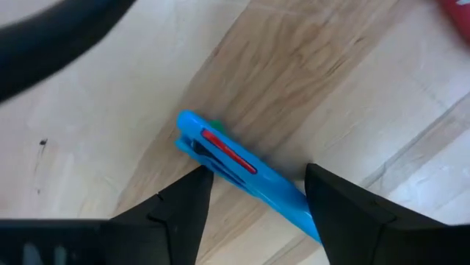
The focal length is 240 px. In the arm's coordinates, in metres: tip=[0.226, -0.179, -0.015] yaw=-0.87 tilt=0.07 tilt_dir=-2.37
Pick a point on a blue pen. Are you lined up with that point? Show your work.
Blue pen: at (241, 173)
Where the gripper would land: (258, 176)
Gap right in the image: about -0.007 m
Gap up in the image: about 0.009 m
Image right, in the arm's axes = (cos(yaw), sin(yaw)) = (cos(-0.87), sin(-0.87)) = (0.645, -0.764)
Image up, in the arm's axes = (-sin(yaw), cos(yaw)) = (0.764, 0.645)
Move = gap right * image right + gap up * image up = -0.007 * (0.645, -0.764) + 0.009 * (0.764, 0.645) = (0.002, 0.011) m
Goal = tip + move = (0.226, -0.179) + (0.002, 0.011) = (0.228, -0.168) m
Length of the move = sqrt(0.002^2 + 0.011^2) = 0.011 m
Lined up (within 0.02 m)? 0.011 < 0.02, so yes
